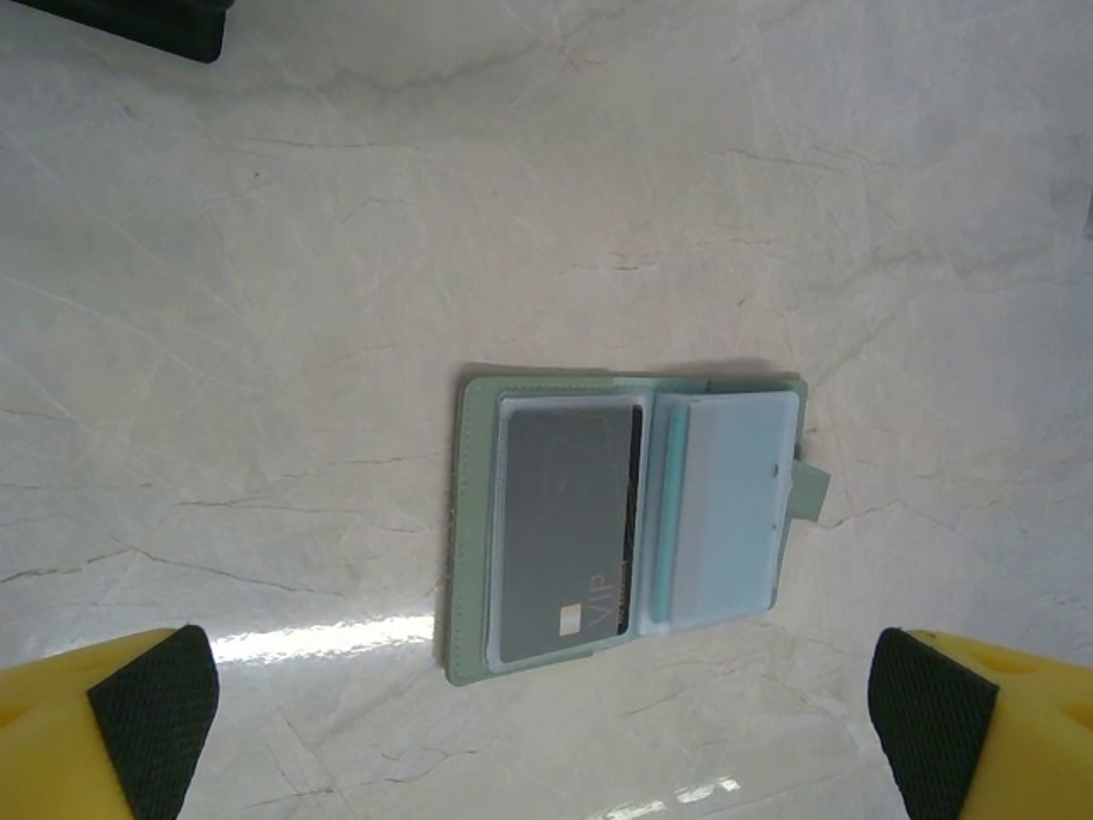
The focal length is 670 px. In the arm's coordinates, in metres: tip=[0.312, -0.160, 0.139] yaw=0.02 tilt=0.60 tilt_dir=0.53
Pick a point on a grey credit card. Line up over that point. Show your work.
Grey credit card: at (571, 453)
Spot straight below the gripper: (327, 473)
Offset right in the picture ~ 0.079 m
Offset up in the picture ~ -0.003 m
Picture right, in the arm's axes = (cos(yaw), sin(yaw)) = (cos(0.02), sin(0.02)) = (1.000, 0.020)
Picture up, in the arm's axes = (-sin(yaw), cos(yaw)) = (-0.020, 1.000)
Move = offset right * picture right + offset up * picture up = 0.079 * (1.000, 0.020) + (-0.003) * (-0.020, 1.000) = (0.079, -0.001) m
Goal = tip + move = (0.312, -0.160) + (0.079, -0.001) = (0.391, -0.161) m
Length of the move = sqrt(0.079**2 + (-0.001)**2) = 0.079 m
Lined up to begin with (within 0.02 m)? 0.079 >= 0.02, so no
